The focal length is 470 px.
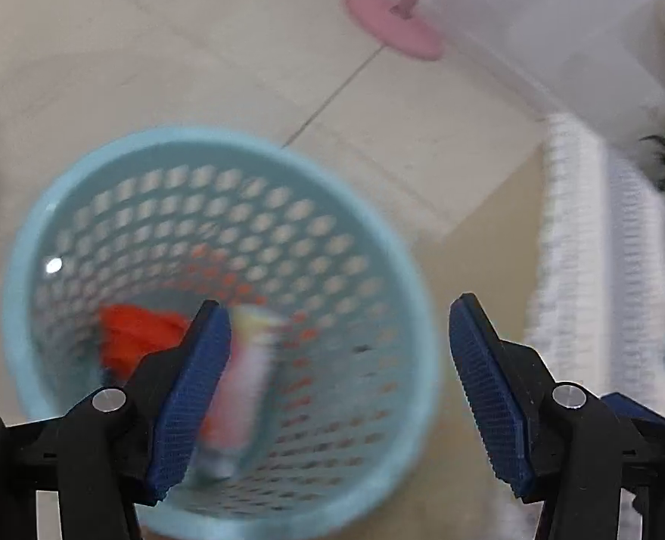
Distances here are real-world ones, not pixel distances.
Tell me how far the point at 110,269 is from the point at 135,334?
5.9 cm

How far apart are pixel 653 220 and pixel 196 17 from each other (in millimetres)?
990

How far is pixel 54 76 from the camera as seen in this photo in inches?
26.16

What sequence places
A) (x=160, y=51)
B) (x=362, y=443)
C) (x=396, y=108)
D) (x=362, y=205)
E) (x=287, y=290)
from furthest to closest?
(x=396, y=108) → (x=160, y=51) → (x=287, y=290) → (x=362, y=205) → (x=362, y=443)

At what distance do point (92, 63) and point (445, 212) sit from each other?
0.773 metres

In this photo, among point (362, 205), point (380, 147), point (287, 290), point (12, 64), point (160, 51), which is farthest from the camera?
point (380, 147)

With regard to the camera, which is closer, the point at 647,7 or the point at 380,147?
the point at 380,147

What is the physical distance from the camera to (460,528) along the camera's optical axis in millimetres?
206

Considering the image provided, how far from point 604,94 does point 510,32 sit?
432 millimetres

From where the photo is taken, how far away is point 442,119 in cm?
116.0

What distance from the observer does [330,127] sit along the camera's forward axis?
3.050 ft

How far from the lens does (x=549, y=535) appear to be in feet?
0.174

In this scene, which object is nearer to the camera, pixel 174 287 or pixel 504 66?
pixel 174 287

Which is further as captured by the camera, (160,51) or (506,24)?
(506,24)

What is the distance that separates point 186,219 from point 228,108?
52.5 cm

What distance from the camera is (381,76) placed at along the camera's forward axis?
44.67 inches

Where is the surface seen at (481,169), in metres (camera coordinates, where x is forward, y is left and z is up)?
(1.122, -0.380, 0.247)

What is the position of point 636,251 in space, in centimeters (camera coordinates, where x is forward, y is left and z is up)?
(39.4, -30.2, 0.7)

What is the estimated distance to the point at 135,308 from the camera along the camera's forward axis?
1.275 feet

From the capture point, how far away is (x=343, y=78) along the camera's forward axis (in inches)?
41.43

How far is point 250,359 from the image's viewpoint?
398mm

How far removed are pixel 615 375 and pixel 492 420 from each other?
0.263 metres

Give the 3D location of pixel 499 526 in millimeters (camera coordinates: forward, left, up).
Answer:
(191, -78, -127)
